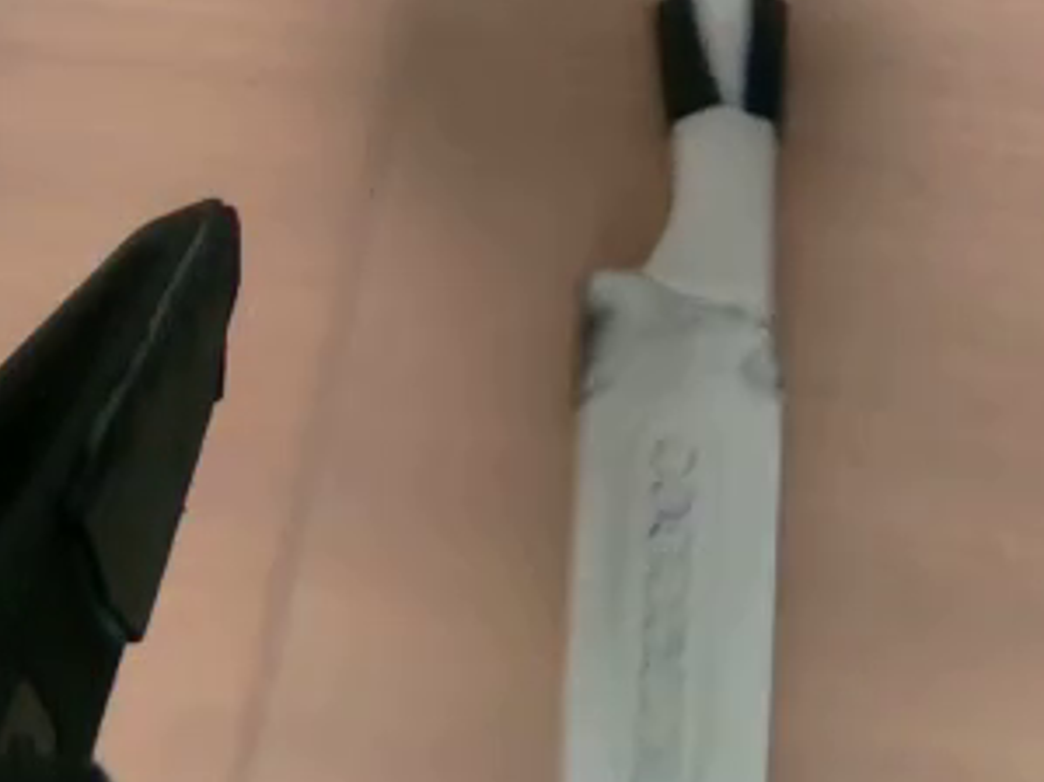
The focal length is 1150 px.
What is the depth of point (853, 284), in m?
0.256
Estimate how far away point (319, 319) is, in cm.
25.9
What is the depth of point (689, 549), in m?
0.230
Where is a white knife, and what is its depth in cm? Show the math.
Location: (682, 574)
Endpoints: (587, 338), (771, 345)
Apparent span = sqrt((771 - 587)^2 + (345 - 338)^2) = 184 px
Real span ≈ 4.0 cm
Depth = focal length * real span / apparent span = 1150 * 4.0 / 184 = 25.0 cm
